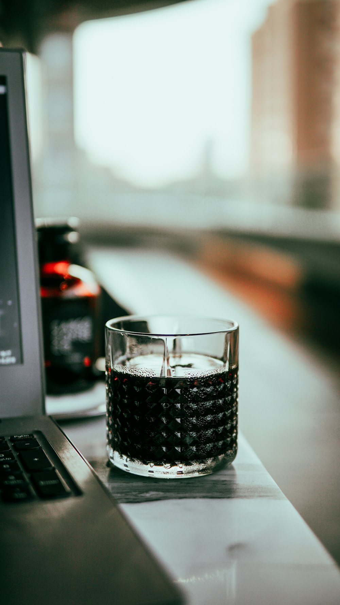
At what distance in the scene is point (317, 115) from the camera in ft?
13.2

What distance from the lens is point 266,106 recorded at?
451cm

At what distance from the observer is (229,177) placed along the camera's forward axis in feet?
13.4

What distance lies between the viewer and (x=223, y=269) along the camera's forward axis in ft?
8.21

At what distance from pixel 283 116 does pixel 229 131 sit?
1.53ft

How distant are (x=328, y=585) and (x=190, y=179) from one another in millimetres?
4341

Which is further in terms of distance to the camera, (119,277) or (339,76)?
(339,76)

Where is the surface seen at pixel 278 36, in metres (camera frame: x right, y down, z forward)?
(0.82, -2.02, 3.99)

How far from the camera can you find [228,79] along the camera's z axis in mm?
4371

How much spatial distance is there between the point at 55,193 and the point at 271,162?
1.81m

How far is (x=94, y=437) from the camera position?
384 millimetres

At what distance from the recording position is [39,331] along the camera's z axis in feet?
1.20

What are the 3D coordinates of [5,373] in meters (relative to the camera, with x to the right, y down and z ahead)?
(-0.11, 0.05, 0.35)

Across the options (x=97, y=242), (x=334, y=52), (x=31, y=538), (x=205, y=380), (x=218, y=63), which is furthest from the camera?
(x=218, y=63)

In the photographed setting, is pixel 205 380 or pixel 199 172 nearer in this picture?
pixel 205 380

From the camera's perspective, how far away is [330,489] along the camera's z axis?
36cm

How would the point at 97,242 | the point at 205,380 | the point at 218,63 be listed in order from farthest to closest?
the point at 218,63 → the point at 97,242 → the point at 205,380

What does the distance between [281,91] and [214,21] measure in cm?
80

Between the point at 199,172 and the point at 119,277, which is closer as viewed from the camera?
the point at 119,277

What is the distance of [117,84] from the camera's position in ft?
15.7

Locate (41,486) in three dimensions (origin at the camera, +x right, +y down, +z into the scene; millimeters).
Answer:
(-58, 83, 239)

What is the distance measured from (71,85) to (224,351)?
3.74 metres

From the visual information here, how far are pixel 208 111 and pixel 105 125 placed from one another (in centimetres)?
96
